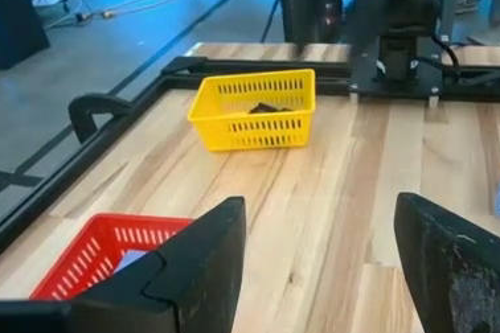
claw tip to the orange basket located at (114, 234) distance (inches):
12.9
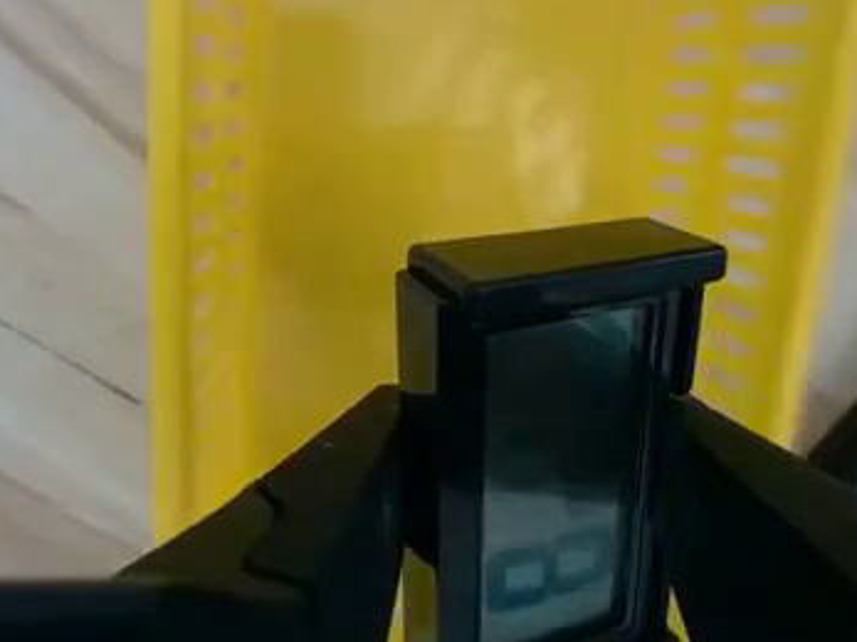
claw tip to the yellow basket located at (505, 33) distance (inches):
3.9
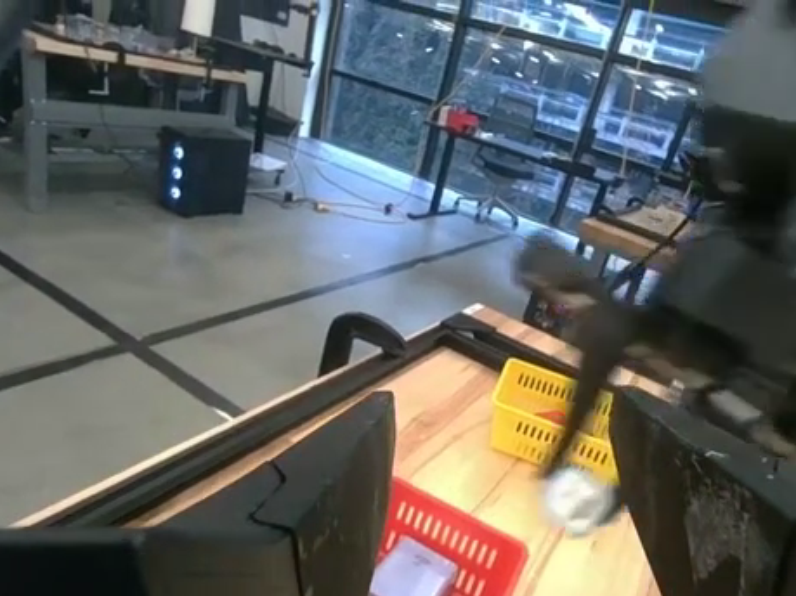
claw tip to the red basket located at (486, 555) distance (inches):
11.9
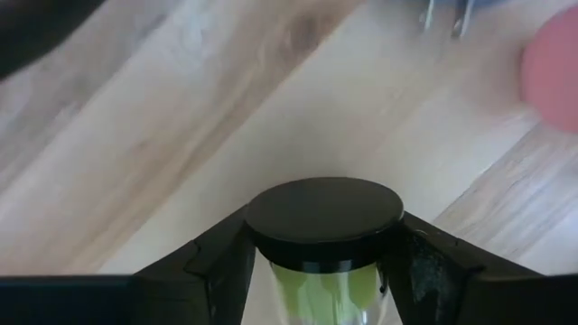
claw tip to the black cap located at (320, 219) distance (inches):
1.0
